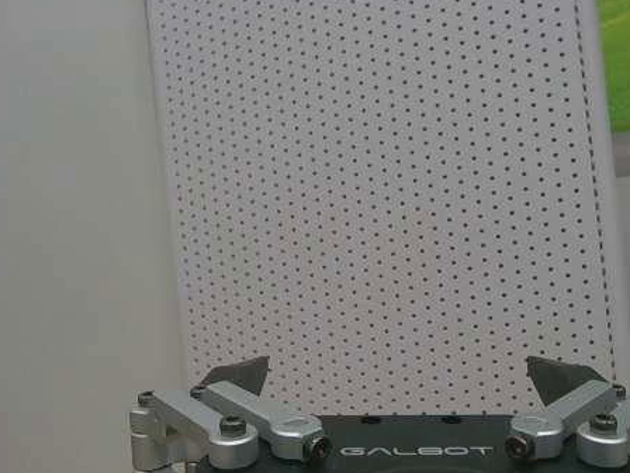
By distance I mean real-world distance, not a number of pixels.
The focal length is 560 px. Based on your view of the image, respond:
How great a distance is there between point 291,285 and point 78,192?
14.89 inches

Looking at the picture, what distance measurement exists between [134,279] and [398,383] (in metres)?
0.41

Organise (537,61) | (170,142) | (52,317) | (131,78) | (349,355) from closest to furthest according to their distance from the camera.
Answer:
1. (537,61)
2. (349,355)
3. (170,142)
4. (131,78)
5. (52,317)

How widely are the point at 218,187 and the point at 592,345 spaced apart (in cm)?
46.8

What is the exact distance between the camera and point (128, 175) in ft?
2.63

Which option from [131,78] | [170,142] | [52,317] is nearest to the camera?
[170,142]

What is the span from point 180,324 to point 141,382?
14.0 centimetres

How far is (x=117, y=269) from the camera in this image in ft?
2.68

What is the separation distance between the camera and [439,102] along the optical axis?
60.0cm

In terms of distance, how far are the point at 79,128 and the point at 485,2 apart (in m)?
0.59

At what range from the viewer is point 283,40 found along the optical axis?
0.67 m

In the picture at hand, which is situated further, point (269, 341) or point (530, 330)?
point (269, 341)

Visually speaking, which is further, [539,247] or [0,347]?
[0,347]

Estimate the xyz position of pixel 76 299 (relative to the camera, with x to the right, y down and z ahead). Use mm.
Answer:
(-347, 92, 846)

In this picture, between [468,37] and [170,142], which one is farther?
[170,142]

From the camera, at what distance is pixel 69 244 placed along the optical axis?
84.7cm

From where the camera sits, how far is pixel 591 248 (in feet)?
1.80

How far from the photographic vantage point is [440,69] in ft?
1.97

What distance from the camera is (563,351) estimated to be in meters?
0.56

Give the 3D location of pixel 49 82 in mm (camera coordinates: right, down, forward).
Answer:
(-387, -226, 852)

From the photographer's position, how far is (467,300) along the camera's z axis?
1.950 ft

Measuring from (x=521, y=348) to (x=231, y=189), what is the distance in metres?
0.39

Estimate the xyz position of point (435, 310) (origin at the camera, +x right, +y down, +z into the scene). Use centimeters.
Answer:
(13.5, 8.3, 60.7)
